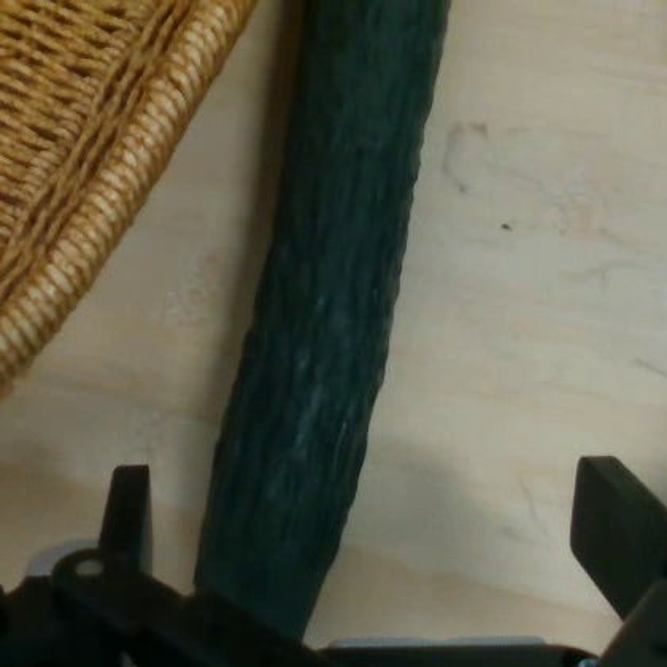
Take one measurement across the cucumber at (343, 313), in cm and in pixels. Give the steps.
True span ≈ 3.3 cm
Opposite edges: (257, 295), (391, 323)
Span in the image = √((391 - 257)² + (323 - 295)²) = 137 px
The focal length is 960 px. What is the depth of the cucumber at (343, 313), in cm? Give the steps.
Depth = focal length × true span / span in the image = 960 × 3.3 / 137 = 23.1 cm
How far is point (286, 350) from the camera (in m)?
0.23
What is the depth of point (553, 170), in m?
0.27
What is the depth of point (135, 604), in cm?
12.5
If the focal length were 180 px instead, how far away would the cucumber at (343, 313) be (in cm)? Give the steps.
Depth = focal length × true span / span in the image = 180 × 3.3 / 137 = 4.3 cm
